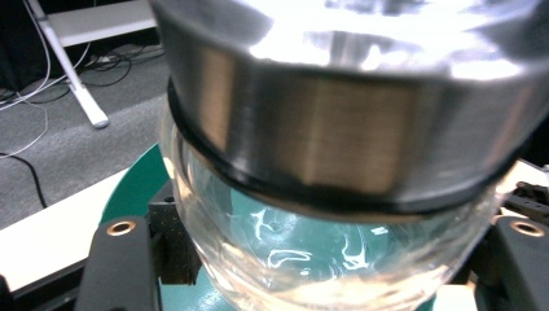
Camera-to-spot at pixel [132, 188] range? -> 0.28 m.
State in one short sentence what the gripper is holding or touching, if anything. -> The gripper appears to be holding a clear container with a shiny metal lid.
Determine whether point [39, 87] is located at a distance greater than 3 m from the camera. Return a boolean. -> False
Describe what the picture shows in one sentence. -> A clear container with a silver metal lid is seen close up between black gripper fingers, above a teal round object on a pale surface, with grey carpet and cables in the background.
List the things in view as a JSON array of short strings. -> ["clear container with metal lid", "black gripper fingers", "teal round object", "pale tabletop", "grey carpet", "cables", "white metal furniture leg"]
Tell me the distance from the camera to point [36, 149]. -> 1.25 m.
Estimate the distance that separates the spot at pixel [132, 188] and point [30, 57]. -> 1.78 m.
